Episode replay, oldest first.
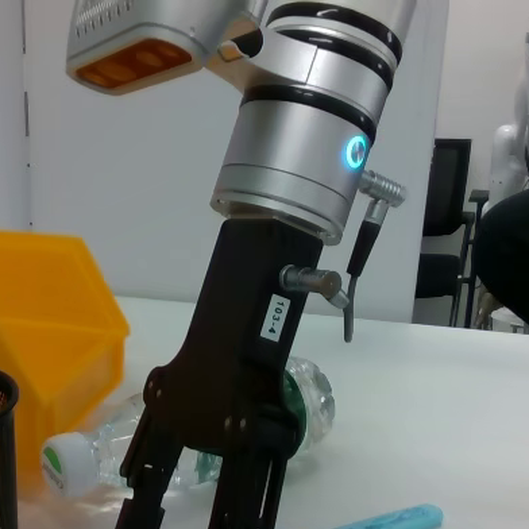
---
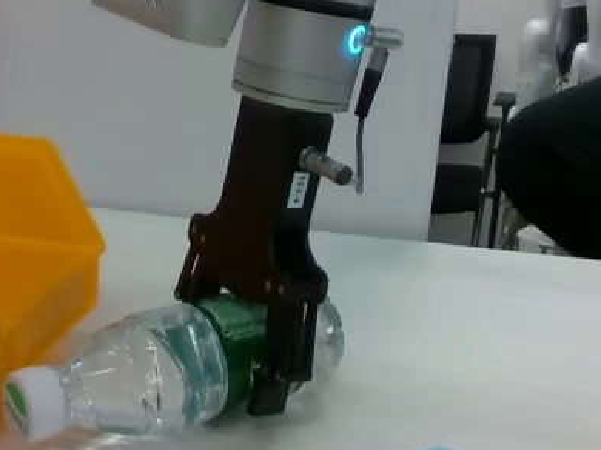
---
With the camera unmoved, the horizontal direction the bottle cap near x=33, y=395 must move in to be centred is right.
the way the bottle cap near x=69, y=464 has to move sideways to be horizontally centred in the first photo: right.
